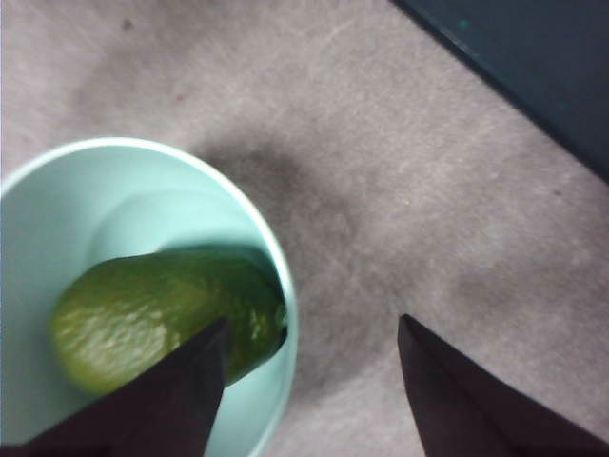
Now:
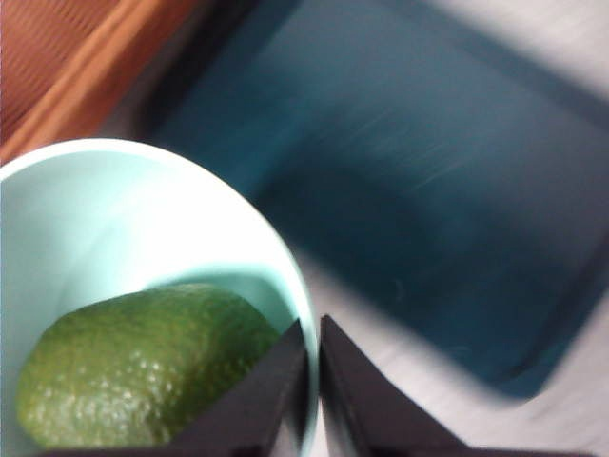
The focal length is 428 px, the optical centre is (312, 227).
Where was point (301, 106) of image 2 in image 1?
out of view
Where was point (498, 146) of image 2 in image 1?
out of view
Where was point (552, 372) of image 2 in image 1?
out of view
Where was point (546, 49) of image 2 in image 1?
out of view
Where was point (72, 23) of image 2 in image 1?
out of view
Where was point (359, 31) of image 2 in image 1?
out of view
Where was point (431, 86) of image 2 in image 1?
out of view
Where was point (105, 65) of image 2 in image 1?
out of view
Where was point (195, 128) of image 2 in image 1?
out of view
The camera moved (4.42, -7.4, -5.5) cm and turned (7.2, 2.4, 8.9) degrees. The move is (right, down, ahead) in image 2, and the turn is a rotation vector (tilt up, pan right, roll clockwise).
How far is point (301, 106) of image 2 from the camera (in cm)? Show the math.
Match in image 1: out of view, so can't triangulate
Estimated depth ~ 24.3 cm
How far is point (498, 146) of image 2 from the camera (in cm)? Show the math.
Match in image 1: out of view, so can't triangulate
Estimated depth ~ 22.7 cm
